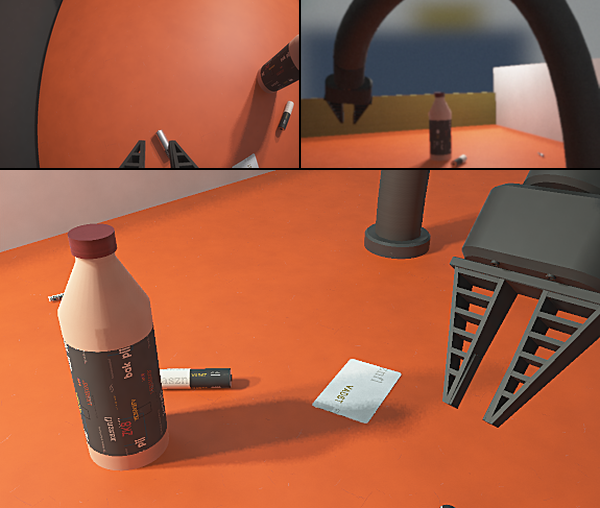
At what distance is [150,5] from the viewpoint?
13.62 inches

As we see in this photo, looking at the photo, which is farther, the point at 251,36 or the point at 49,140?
the point at 251,36

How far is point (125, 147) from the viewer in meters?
0.25

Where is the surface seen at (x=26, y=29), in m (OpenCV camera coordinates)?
(-0.363, -0.162, 0.314)

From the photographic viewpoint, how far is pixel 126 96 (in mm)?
277

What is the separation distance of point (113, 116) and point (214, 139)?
188 millimetres

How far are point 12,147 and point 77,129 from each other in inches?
7.80

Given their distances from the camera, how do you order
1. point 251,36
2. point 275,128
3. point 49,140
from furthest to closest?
1. point 251,36
2. point 49,140
3. point 275,128

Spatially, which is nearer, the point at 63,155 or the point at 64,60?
the point at 63,155

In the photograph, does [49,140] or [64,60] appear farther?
[64,60]

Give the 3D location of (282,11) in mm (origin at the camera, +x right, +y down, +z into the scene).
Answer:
(442, -241, 312)

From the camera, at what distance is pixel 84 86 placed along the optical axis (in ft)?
0.96

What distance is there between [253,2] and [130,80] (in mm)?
430

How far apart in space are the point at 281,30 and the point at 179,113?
15.27 inches

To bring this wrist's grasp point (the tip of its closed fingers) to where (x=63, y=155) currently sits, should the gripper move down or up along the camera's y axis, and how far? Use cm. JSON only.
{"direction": "down", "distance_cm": 9.3}

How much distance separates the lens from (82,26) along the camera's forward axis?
350 millimetres

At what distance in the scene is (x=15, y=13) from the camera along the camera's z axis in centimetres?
26.2

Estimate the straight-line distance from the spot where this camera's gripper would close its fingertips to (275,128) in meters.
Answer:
0.27

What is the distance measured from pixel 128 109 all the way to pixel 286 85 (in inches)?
11.84

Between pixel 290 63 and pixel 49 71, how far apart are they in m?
0.50

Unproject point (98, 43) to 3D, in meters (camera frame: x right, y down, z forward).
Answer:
(-0.117, -0.093, 0.324)

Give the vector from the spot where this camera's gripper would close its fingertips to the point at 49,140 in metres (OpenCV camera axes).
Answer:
(-0.229, 0.070, 0.133)

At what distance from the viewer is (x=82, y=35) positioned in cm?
34.0

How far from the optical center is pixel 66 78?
305 mm

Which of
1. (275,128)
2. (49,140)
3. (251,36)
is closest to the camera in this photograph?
(275,128)

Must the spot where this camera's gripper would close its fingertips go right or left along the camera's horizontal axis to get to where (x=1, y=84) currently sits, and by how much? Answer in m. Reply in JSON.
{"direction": "left", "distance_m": 0.354}

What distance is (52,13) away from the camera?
1.436 feet
